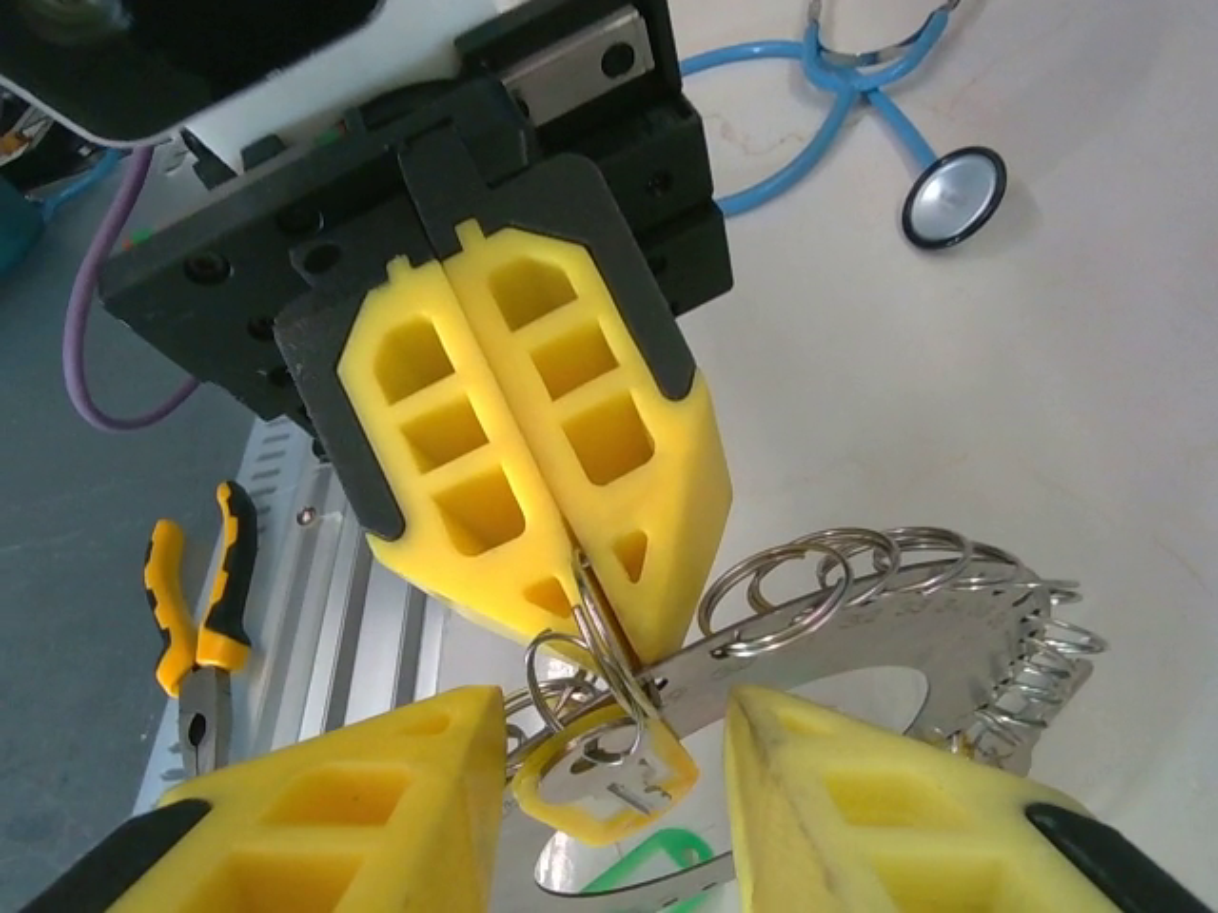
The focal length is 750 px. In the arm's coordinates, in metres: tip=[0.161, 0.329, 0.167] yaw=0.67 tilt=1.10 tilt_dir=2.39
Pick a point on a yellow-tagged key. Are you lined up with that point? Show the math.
Yellow-tagged key: at (600, 777)
Where the gripper would land if lowered straight down: (659, 766)
Error right in the image ≈ -0.009 m
Error up in the image ≈ -0.002 m
Image right, in the arm's axes = (cos(yaw), sin(yaw)) = (cos(0.67), sin(0.67)) = (0.784, 0.621)
Image up, in the arm's axes = (-sin(yaw), cos(yaw)) = (-0.621, 0.784)
Move = error right × image right + error up × image up = -0.009 × (0.784, 0.621) + (-0.002) × (-0.621, 0.784) = (-0.006, -0.007) m
New position = tip + move = (0.161, 0.329) + (-0.006, -0.007) = (0.155, 0.322) m
Distance to move = √((-0.006)² + (-0.007)²) = 0.009 m
Lined up (within 0.02 m)? 0.009 < 0.02, so yes
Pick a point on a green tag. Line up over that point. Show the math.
Green tag: at (657, 849)
Where the gripper would land if lowered straight down: (659, 766)
Error right in the image ≈ -0.030 m
Error up in the image ≈ 0.004 m
Image right, in the arm's axes = (cos(yaw), sin(yaw)) = (cos(0.67), sin(0.67)) = (0.784, 0.621)
Image up, in the arm's axes = (-sin(yaw), cos(yaw)) = (-0.621, 0.784)
Move = error right × image right + error up × image up = -0.030 × (0.784, 0.621) + 0.004 × (-0.621, 0.784) = (-0.026, -0.015) m
New position = tip + move = (0.161, 0.329) + (-0.026, -0.015) = (0.135, 0.314) m
Distance to move = √((-0.026)² + (-0.015)²) = 0.030 m
Already lined up (within 0.02 m)? 0.030 ≥ 0.02, so no
